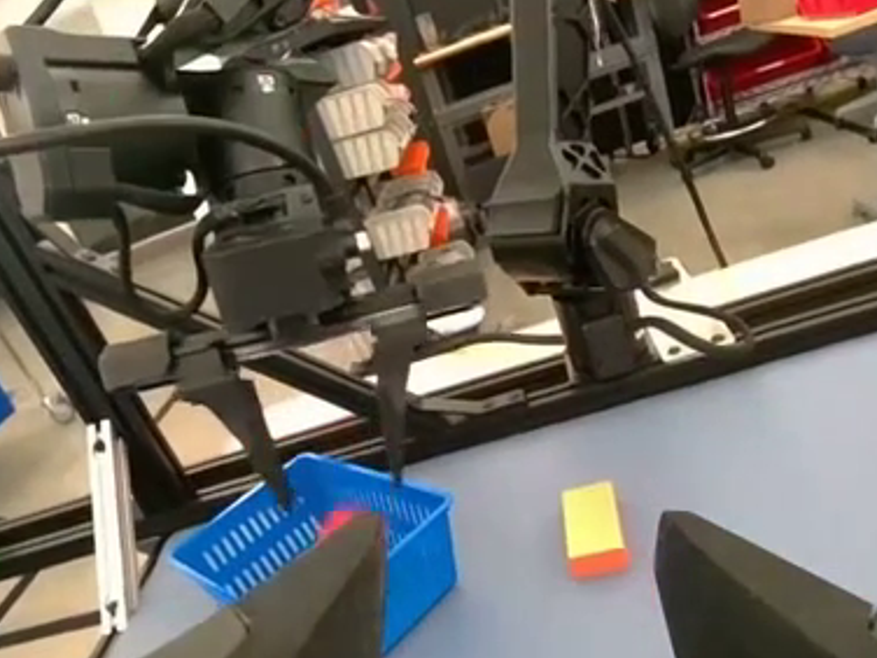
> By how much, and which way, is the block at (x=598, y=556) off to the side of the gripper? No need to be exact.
right by 7 centimetres
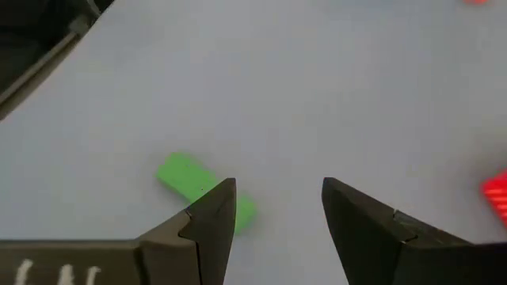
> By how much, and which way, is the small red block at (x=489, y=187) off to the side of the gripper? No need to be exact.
right by 19 centimetres
